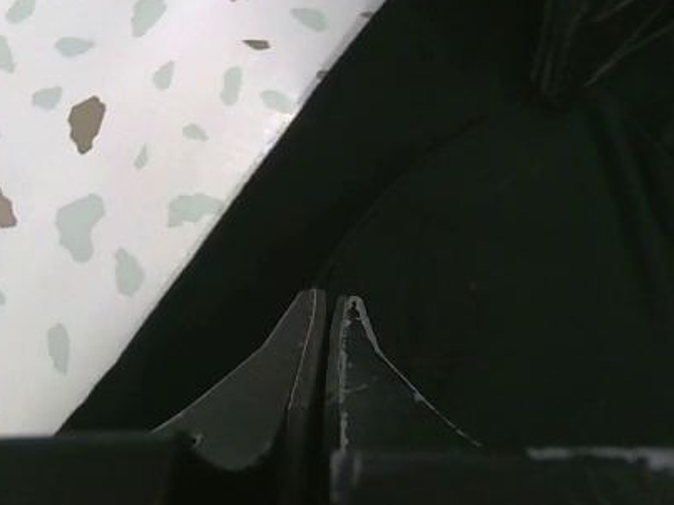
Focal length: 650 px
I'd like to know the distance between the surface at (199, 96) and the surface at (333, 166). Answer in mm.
Around 53 mm.
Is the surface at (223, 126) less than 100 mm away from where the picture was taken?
No.
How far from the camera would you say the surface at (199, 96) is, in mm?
Around 227 mm.
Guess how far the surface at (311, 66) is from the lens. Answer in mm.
Around 234 mm.
